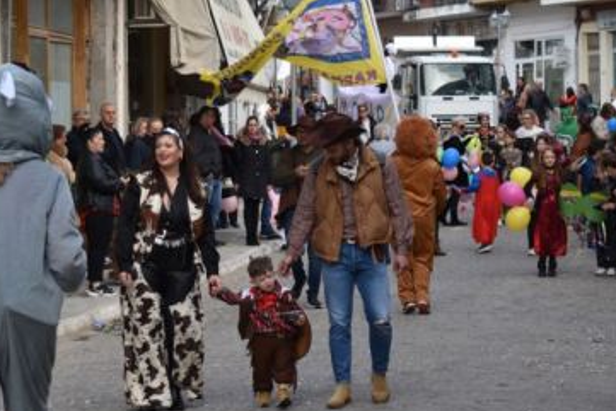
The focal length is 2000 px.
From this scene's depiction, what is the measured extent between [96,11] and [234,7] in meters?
3.90

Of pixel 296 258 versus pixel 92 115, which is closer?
pixel 296 258

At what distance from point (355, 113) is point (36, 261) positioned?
34.4 meters

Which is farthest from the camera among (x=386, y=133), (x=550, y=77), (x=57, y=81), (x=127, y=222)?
(x=550, y=77)

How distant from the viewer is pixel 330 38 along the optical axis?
893 inches

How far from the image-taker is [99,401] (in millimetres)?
12262

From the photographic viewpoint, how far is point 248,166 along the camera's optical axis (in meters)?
26.0

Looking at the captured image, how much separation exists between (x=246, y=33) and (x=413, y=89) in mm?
15100

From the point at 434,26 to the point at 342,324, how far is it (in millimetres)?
59087

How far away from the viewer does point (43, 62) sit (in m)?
25.8

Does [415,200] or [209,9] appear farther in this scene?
[209,9]

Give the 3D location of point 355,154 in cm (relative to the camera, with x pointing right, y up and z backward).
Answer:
(29, 31, -1211)

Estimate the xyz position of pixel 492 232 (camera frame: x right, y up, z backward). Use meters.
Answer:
(2.35, -0.35, -25.48)

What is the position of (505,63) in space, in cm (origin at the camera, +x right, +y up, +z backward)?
(640, 458, -6463)

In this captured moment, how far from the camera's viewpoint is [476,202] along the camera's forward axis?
84.1 feet

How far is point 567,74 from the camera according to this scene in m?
60.2

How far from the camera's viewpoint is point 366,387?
12600 millimetres

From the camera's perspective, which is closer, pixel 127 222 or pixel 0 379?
pixel 0 379

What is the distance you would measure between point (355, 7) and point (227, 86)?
20.5 feet

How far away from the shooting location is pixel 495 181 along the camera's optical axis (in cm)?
2582

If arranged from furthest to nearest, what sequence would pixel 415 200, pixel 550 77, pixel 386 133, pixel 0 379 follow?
pixel 550 77 > pixel 386 133 > pixel 415 200 > pixel 0 379

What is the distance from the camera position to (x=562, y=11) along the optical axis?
60581 mm

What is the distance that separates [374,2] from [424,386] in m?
61.0
